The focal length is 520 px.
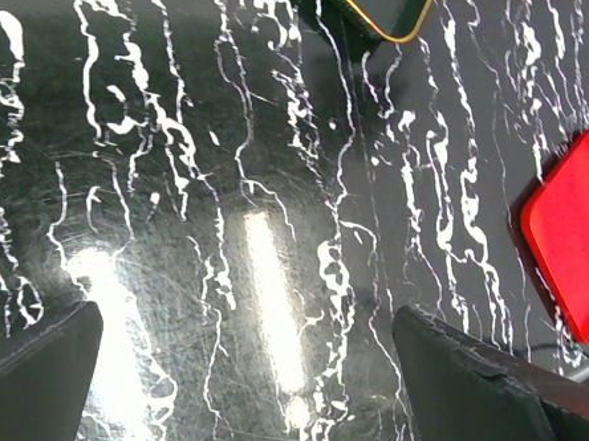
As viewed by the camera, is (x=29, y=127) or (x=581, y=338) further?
(x=581, y=338)

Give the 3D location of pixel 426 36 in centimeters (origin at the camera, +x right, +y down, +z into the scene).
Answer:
(11.5, -16.2, 47.4)

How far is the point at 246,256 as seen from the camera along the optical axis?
35.7 centimetres

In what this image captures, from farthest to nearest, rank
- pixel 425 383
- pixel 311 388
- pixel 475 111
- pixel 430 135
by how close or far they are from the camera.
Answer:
pixel 475 111 → pixel 430 135 → pixel 311 388 → pixel 425 383

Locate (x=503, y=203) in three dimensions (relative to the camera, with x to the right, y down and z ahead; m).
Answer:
(0.202, -0.016, 0.520)

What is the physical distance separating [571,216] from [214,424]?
45.3 centimetres

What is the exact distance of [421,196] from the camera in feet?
1.498

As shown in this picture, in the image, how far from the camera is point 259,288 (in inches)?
14.21

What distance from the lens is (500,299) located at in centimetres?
51.0

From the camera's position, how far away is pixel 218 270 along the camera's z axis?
344 mm

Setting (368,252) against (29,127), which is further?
(368,252)

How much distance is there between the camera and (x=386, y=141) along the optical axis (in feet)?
1.439

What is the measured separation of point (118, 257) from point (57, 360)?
0.204m

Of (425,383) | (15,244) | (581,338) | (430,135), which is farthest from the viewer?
(581,338)

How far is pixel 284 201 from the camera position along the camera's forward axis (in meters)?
0.378

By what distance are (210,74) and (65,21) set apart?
0.095 metres

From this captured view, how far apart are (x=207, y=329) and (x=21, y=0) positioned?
0.225m

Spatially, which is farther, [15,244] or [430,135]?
[430,135]

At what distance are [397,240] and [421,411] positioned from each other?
0.316 meters

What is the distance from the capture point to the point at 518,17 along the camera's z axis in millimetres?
552

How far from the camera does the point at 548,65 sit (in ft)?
1.896

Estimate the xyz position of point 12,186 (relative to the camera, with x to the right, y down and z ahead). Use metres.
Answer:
(-0.157, -0.019, 0.277)

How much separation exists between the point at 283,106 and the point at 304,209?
77mm
